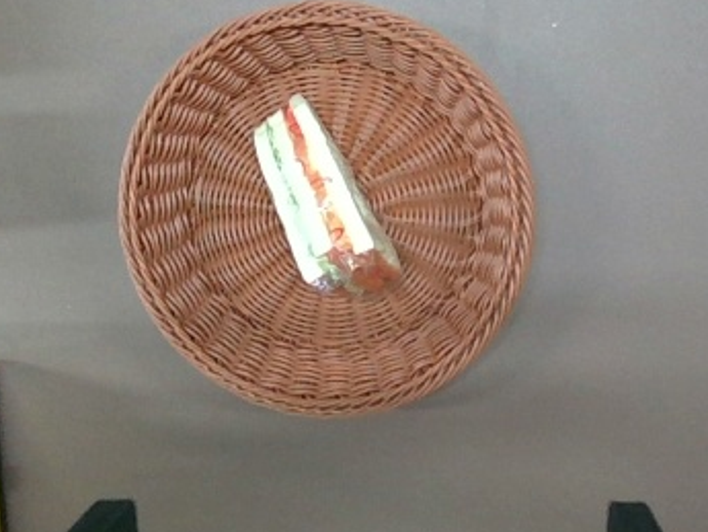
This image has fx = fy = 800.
(1) Find the real distance, not the image one, between the spot at (651, 212) and the spot at (495, 335). In cm, please. Just the number.
Solution: 15.4
(2) Estimate depth: the basket @ (198, 300). In cm, please. Just the number.
Solution: 61.7
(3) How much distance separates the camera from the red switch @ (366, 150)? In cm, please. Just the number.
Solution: not in frame
